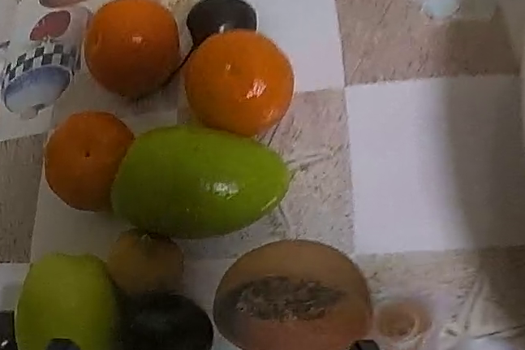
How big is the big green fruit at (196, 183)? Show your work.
True size ≈ 5.1 cm
Opposite edges: (119, 169), (280, 200)
Apparent size = √((280 − 119)² + (200 − 169)²) = 164 px
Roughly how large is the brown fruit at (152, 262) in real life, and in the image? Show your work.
True size ≈ 2.6 cm
Opposite edges: (106, 262), (182, 262)
Apparent size = 182 − 106 = 76 px
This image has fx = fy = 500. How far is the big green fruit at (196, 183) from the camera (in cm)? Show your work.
Depth = focal length × true size ÷ apparent size = 500 × 5.1 ÷ 164 = 15.5 cm
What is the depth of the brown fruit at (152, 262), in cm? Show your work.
Depth = focal length × true size ÷ apparent size = 500 × 2.6 ÷ 76 = 17.1 cm
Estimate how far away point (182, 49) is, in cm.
19.5
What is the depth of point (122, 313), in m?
0.16
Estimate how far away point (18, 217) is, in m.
0.21
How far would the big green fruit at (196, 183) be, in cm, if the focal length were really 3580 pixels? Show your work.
Depth = focal length × true size ÷ apparent size = 3580 × 5.1 ÷ 164 = 111.3 cm
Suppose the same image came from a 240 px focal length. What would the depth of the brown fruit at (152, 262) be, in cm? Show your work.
Depth = focal length × true size ÷ apparent size = 240 × 2.6 ÷ 76 = 8.2 cm
